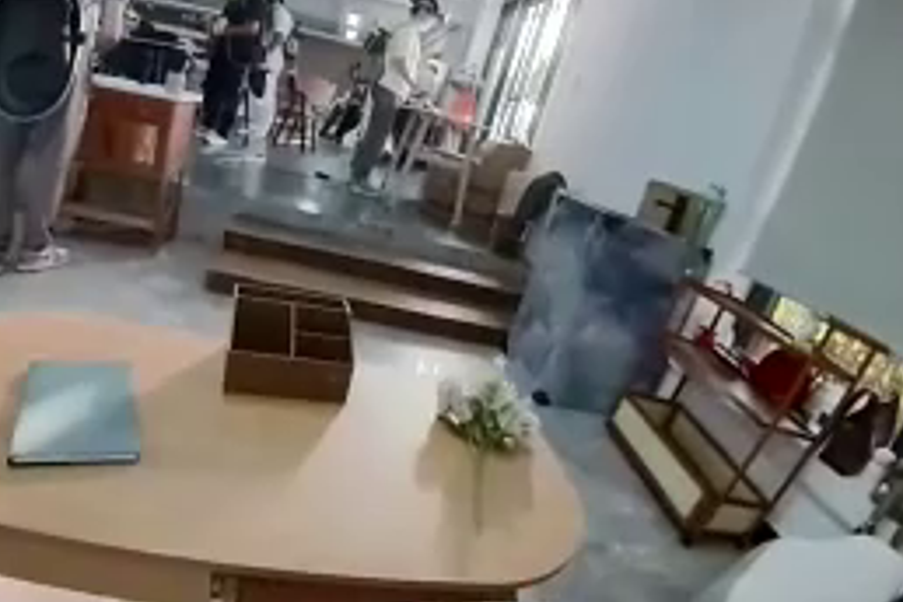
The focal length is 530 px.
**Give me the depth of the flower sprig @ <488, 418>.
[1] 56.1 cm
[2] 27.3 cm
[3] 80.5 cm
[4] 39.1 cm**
[3] 80.5 cm

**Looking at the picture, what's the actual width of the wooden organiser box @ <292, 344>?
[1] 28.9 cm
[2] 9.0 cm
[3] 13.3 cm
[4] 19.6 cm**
[4] 19.6 cm

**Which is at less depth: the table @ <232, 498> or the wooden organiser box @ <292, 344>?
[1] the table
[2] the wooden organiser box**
[1] the table

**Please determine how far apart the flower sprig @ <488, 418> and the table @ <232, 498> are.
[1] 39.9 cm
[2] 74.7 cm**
[1] 39.9 cm

